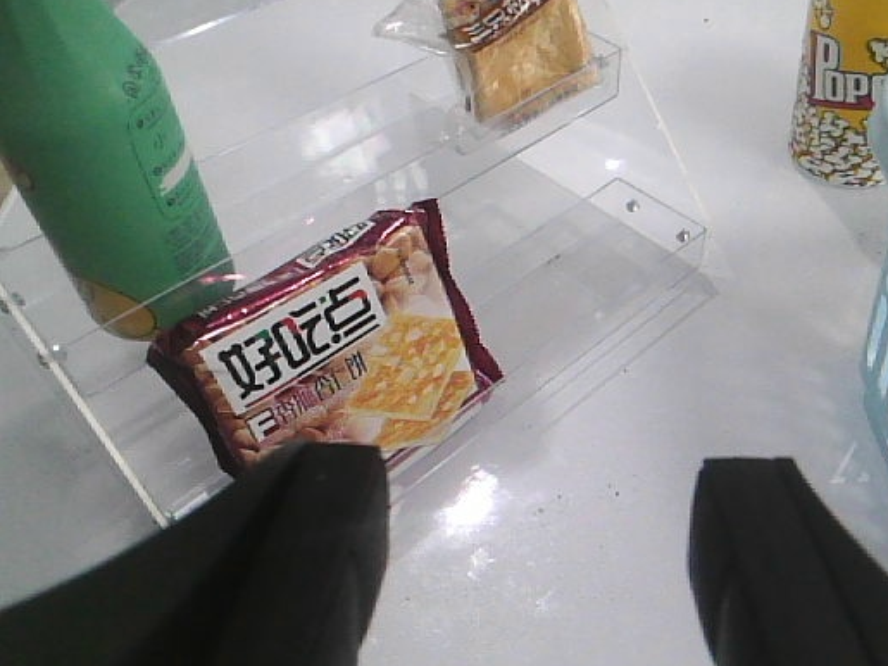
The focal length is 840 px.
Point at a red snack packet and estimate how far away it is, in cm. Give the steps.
Position in the image: (352, 345)
Edge pixels: (211, 439), (461, 293)
Size in the image = sqrt((461 - 211)^2 + (439 - 293)^2) = 290 px
True size ≈ 13.7 cm
Distance = focal length * true size / size in the image = 840 * 13.7 / 290 = 39.7 cm
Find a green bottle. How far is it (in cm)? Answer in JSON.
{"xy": [92, 142], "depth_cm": 31.2}
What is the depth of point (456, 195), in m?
0.62
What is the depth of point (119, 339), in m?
0.37
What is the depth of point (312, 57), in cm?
75.3
